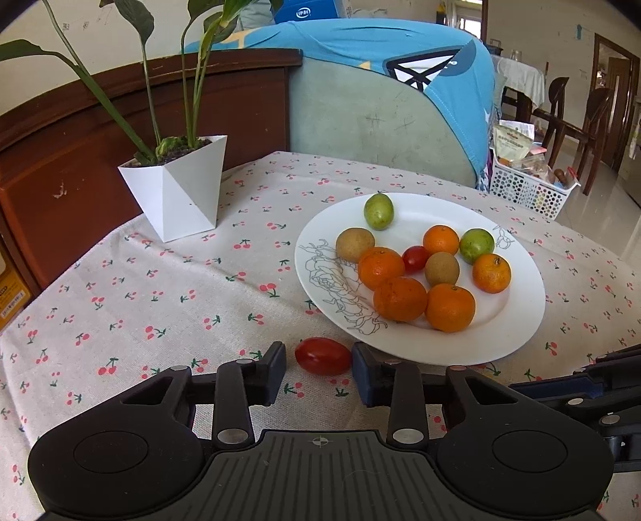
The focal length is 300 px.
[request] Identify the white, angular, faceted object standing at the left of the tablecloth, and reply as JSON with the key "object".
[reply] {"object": "plant pot"}
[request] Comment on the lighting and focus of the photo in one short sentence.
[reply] The scene is lit by soft indoor light, and the tabletop is in clear focus.
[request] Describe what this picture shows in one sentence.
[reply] A black gripper faces a table with a cherry-patterned cloth, where a white oval plate holds oranges, tomatoes and other small round produce, with a red tomato lying beside it and a potted plant to the left.
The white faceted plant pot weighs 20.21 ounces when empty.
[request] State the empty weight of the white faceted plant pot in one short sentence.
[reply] The white faceted plant pot weighs 20.21 ounces when empty.
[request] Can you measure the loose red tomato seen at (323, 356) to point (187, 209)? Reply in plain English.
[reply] Somewhere around 187 millimeters.
